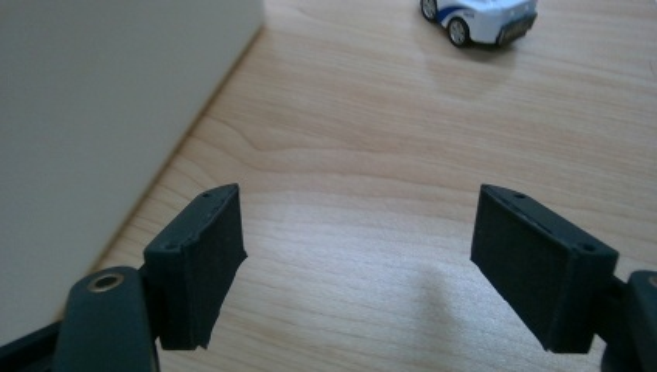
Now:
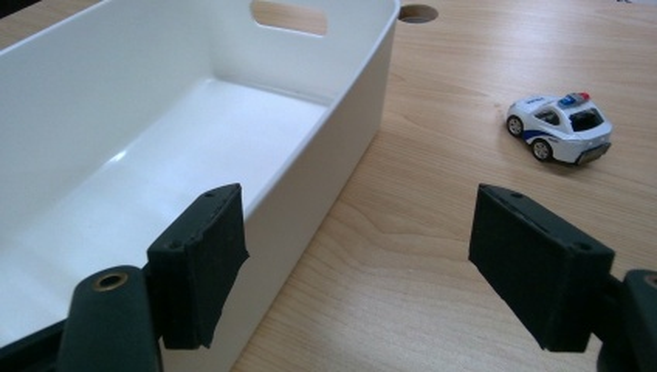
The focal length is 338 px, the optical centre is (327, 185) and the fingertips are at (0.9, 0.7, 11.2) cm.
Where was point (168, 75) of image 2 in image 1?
out of view
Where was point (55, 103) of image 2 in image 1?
out of view
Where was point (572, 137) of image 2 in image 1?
[490, 6]
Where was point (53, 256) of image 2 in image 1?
out of view
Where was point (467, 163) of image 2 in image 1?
[371, 58]
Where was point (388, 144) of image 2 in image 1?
[274, 44]
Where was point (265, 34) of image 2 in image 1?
out of view
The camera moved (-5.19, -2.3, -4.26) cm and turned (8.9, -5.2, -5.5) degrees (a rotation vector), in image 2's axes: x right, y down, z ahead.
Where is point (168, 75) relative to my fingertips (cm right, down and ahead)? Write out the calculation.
Match in image 1: out of view, so can't triangulate
Depth ≈ 29.1 cm
Right of the camera ≈ -13.9 cm
Down from the camera ≈ -9.6 cm
Offset = (right, down, depth) - fingertips = (-13.9, -9.6, 29.1) - (0.9, 0.7, 11.2) = (-14.8, -10.3, 17.9) cm
Between the fingers? no
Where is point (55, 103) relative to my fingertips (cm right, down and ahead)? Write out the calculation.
Match in image 1: out of view, so can't triangulate
Depth ≈ 22.8 cm
Right of the camera ≈ -18.6 cm
Down from the camera ≈ -5.6 cm
Offset = (right, down, depth) - fingertips = (-18.6, -5.6, 22.8) - (0.9, 0.7, 11.2) = (-19.5, -6.3, 11.6) cm
Between the fingers? no
